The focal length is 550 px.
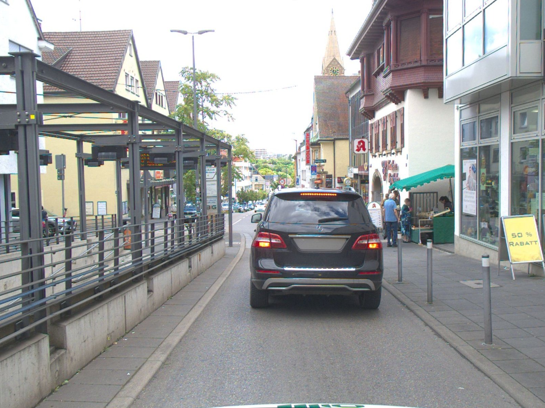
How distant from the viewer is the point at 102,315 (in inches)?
215

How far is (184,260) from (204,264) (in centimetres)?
196

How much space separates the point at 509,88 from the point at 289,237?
23.1 ft

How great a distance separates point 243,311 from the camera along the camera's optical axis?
793 cm

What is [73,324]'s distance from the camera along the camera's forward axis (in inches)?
188

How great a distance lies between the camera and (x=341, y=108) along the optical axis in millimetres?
58777

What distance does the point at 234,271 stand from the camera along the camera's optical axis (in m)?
12.5

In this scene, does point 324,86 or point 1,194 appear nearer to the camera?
point 1,194

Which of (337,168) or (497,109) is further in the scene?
(337,168)

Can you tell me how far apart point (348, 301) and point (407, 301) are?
1200 millimetres

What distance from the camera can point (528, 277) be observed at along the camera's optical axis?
10178mm

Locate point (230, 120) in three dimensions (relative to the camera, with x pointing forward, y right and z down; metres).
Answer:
(24.17, -1.83, -3.51)

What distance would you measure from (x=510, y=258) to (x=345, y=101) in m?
50.2

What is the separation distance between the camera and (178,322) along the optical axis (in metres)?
7.17

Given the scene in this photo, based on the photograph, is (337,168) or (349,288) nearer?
(349,288)

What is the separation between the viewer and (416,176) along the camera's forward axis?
19399 millimetres

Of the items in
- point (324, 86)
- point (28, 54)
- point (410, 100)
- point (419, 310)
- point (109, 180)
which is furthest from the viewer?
point (324, 86)

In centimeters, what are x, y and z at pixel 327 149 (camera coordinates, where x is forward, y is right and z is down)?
(5673, 571, -544)

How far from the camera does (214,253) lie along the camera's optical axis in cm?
1369

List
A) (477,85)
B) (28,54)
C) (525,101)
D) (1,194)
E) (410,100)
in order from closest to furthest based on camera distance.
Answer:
(28,54) < (525,101) < (477,85) < (410,100) < (1,194)

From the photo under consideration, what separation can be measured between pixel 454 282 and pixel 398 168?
1311 cm

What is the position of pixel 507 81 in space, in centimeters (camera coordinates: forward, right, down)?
(1027, 446, -223)

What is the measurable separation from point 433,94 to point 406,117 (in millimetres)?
1321
